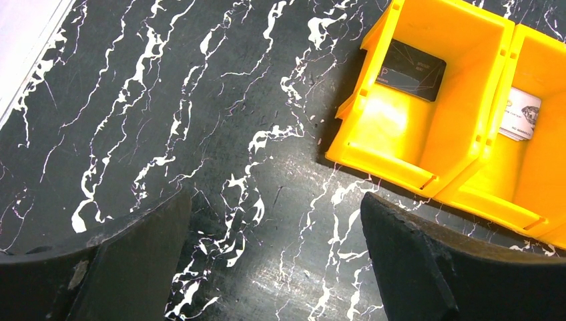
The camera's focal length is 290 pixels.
Q: If the black credit card near (413, 69) is nudged a bit to the left in the camera view, does the horizontal gap between it and the white credit card near (523, 103) shrink?
A: no
Q: If the gripper and the white credit card near (523, 103) were listed in the camera's left-to-right order, would the white credit card near (523, 103) come last?
A: yes
Q: To protect a centred gripper from the black credit card near (413, 69), on which side should a bumper pad go, right or left?
A: right
